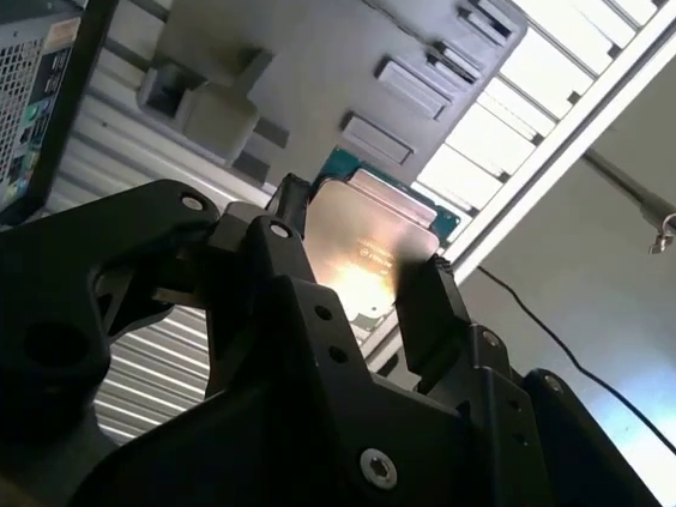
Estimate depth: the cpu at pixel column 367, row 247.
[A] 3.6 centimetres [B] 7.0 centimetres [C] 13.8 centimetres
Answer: C
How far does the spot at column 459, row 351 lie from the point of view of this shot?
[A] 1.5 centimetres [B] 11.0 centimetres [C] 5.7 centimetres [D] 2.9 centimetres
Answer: B
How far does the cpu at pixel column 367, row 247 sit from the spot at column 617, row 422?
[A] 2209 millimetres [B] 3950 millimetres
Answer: A
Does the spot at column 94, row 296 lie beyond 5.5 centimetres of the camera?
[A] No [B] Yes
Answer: B
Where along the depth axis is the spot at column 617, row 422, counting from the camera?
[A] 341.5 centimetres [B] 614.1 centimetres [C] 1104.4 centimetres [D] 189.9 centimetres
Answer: D
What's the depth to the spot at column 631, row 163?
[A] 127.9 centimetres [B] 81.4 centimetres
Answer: A
